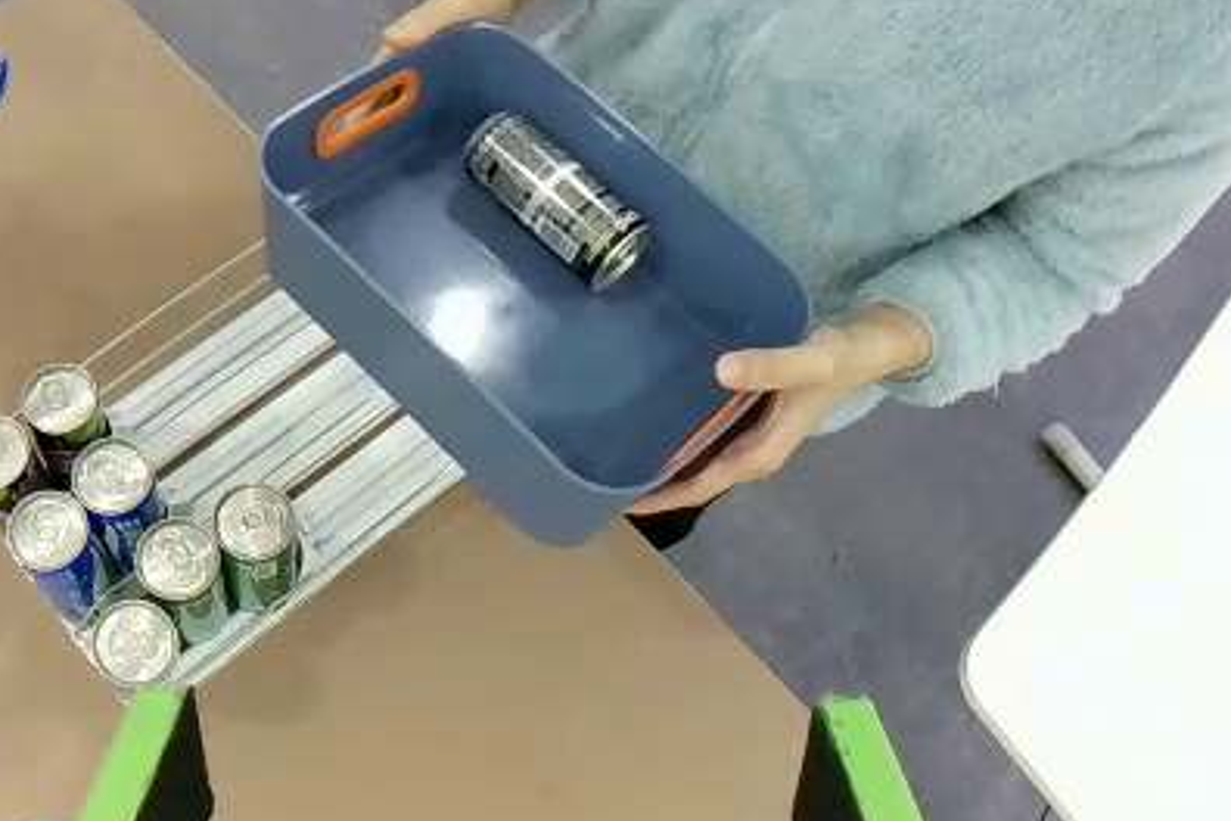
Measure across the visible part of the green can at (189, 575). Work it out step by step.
Actual size ≈ 4.9 cm
Edges: (153, 600), (220, 555)
Apparent size = √((220 − 153)² + (600 − 555)²) = 81 px
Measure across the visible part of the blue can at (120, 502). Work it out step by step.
Actual size ≈ 4.7 cm
Edges: (90, 519), (156, 484)
Apparent size = √((156 − 90)² + (519 − 484)²) = 75 px
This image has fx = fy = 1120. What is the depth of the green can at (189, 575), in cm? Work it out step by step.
Depth = focal length × actual size / apparent size = 1120 × 4.9 / 81 = 67.8 cm
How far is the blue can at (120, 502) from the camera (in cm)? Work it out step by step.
Depth = focal length × actual size / apparent size = 1120 × 4.7 / 75 = 70.2 cm
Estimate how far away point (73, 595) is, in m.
0.698
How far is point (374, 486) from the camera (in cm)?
83.5
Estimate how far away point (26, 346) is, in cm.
84.6
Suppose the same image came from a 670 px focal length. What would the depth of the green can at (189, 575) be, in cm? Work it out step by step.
Depth = focal length × actual size / apparent size = 670 × 4.9 / 81 = 40.5 cm
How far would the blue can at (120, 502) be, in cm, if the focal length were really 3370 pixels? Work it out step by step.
Depth = focal length × actual size / apparent size = 3370 × 4.7 / 75 = 211.2 cm
